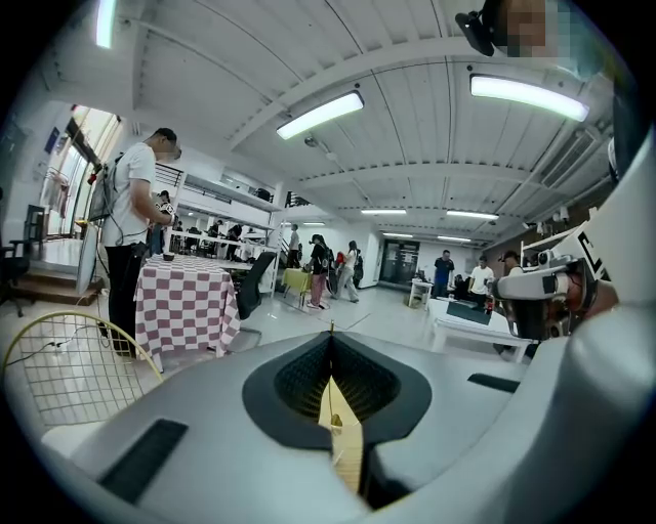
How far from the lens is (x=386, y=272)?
18.257 ft

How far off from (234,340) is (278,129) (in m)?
2.647

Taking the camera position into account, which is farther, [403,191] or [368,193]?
[368,193]

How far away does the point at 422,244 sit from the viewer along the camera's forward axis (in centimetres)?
508.1

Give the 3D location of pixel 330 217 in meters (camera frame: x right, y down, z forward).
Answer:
(0.075, -1.453, 5.278)

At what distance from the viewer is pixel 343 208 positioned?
5192 millimetres

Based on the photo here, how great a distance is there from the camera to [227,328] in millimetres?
1012

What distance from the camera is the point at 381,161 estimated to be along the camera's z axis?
254.0cm

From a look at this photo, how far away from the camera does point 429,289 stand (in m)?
4.067

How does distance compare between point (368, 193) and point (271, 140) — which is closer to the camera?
point (271, 140)

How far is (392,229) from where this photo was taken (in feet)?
17.548

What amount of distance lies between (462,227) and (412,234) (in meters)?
1.830

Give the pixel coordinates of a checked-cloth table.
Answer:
(185, 302)

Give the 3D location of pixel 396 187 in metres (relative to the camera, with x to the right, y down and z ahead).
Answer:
(1.617, -1.707, 3.331)

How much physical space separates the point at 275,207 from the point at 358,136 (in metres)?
2.052

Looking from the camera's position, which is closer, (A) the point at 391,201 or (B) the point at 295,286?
(B) the point at 295,286

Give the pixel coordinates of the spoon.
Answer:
(331, 329)

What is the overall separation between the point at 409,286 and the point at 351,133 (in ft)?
16.661

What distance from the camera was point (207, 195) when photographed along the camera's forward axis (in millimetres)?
6062
